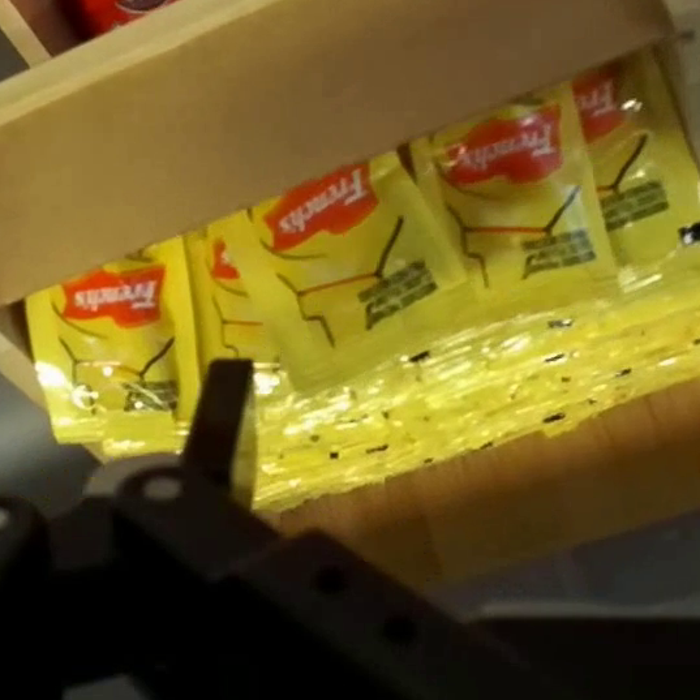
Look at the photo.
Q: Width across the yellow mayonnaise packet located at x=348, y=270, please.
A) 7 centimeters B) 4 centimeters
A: B
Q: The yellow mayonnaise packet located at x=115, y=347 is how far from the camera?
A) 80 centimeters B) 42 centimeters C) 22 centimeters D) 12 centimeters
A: C
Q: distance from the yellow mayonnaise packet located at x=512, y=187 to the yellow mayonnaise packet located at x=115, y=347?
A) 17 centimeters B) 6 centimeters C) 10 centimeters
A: C
